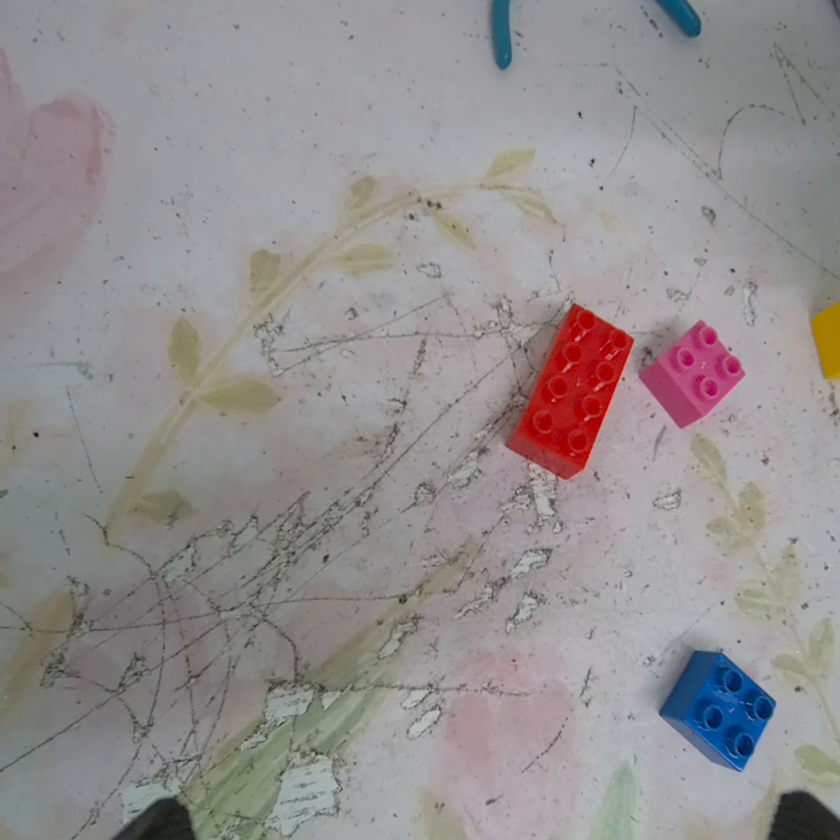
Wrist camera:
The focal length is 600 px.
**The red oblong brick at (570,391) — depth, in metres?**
The depth is 0.249 metres.

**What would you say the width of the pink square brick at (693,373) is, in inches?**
My estimate is 1.5 inches.

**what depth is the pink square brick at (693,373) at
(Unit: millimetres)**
269 millimetres, roughly.

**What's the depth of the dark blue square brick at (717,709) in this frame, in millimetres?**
236 millimetres from the camera.

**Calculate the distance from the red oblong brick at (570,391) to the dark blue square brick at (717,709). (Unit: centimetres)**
About 13.2 centimetres apart.

